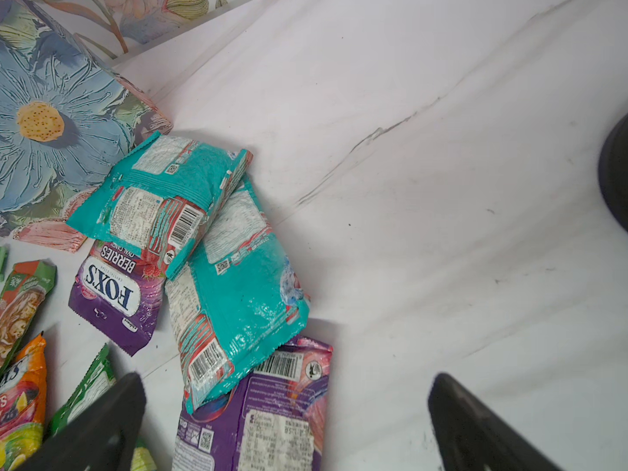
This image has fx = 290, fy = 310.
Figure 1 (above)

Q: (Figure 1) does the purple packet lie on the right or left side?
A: left
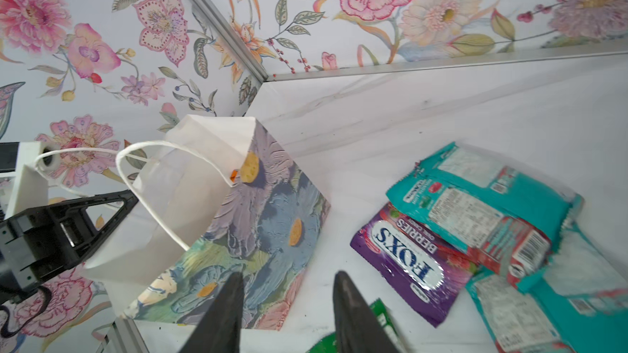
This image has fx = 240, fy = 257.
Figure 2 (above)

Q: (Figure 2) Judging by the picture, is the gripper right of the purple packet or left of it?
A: left
